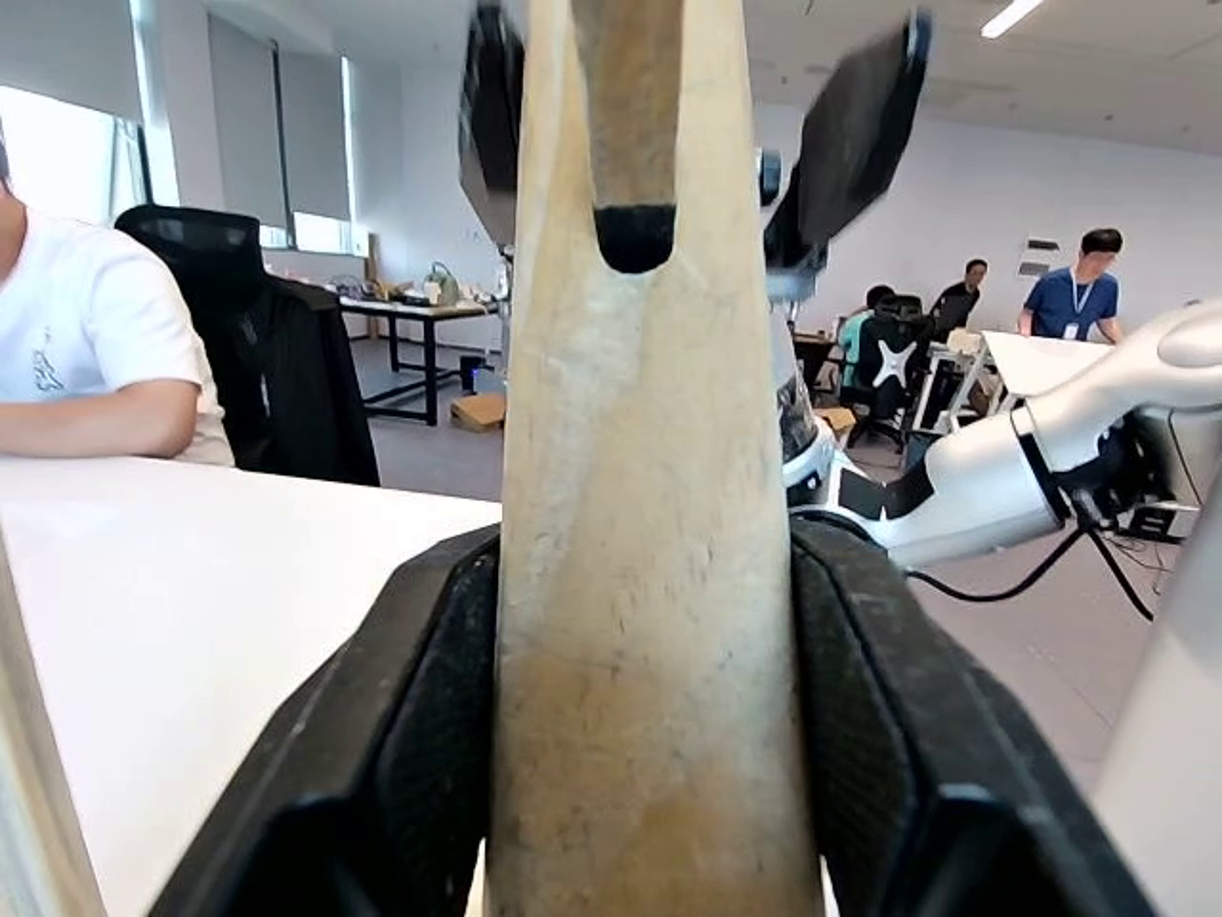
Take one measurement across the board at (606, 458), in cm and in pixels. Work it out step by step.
True size ≈ 3.6 cm
Opposite edges: (506, 458), (779, 458)
Size in pixels = 779 − 506 = 273 px
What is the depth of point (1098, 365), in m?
0.310
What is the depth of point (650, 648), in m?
0.071
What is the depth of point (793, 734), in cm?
6.9
